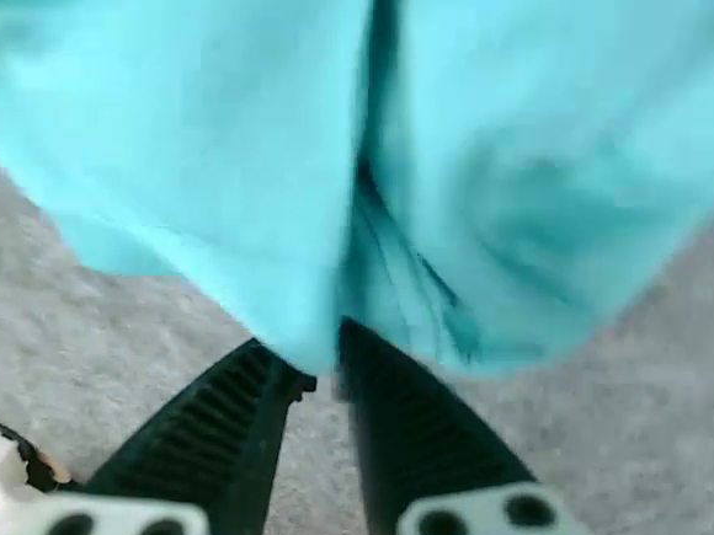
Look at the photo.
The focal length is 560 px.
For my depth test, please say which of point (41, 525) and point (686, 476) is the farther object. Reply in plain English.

Point (686, 476) is more distant.

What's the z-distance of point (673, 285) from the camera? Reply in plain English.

Estimated at 5 inches.

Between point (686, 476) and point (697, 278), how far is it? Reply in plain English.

Around 3 inches, point to point.

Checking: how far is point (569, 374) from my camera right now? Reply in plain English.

Depth: 6 inches.

